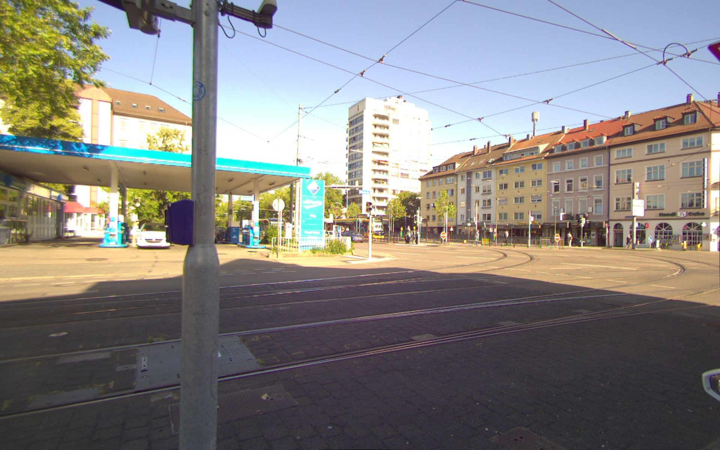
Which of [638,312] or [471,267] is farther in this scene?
[471,267]

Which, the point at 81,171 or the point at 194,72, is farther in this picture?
the point at 81,171

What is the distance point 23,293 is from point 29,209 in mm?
26658

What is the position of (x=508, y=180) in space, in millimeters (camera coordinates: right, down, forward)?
(27560, -8571, 69760)

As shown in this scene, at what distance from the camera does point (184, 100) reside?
1666mm

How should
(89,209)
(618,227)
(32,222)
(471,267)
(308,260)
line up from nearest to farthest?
(471,267) → (308,260) → (32,222) → (89,209) → (618,227)

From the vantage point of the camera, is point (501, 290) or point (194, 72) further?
point (501, 290)

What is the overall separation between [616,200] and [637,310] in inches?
2261

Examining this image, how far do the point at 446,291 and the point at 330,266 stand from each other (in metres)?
6.34

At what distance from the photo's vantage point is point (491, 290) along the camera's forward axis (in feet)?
27.1

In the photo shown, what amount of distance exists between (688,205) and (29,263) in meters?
62.7

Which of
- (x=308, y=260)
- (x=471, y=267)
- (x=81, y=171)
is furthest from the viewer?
(x=81, y=171)

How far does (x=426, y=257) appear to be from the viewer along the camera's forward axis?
62.2ft

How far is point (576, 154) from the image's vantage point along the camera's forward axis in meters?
58.9

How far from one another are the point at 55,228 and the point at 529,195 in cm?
6754

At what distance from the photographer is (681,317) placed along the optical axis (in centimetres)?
600

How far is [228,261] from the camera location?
48.8ft

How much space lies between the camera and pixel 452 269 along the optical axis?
12.7 metres

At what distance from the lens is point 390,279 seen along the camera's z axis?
9947 mm

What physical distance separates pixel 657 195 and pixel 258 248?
53.4m

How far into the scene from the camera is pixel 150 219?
48797mm

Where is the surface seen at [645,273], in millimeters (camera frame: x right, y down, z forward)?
(9336, 1466, 12173)

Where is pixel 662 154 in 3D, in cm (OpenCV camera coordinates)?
(3977, -932, 4893)
